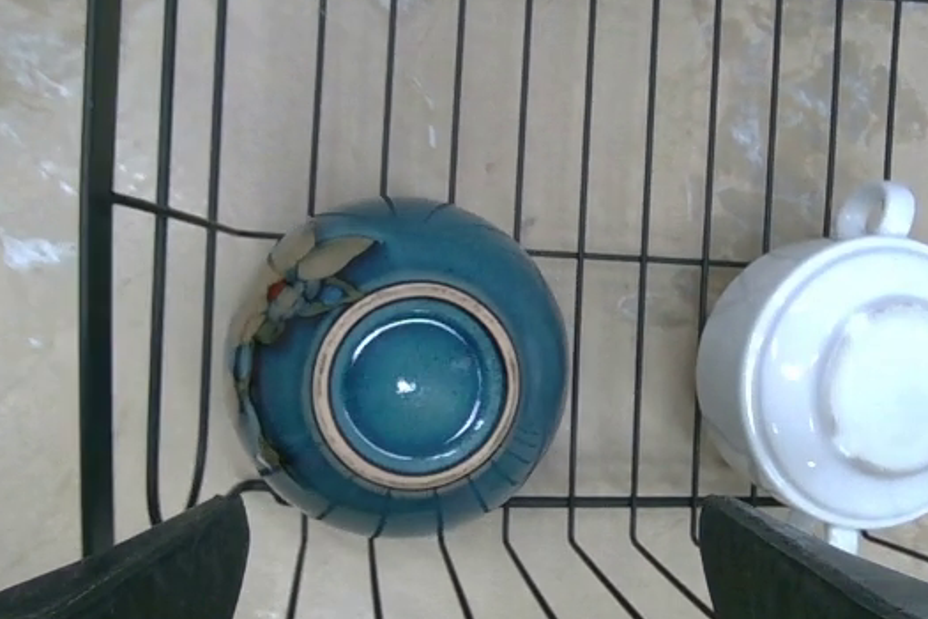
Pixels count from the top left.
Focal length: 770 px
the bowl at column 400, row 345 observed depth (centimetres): 22.1
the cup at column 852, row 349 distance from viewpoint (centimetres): 26.5
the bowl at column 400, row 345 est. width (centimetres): 10.2
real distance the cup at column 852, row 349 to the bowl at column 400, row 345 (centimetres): 15.8
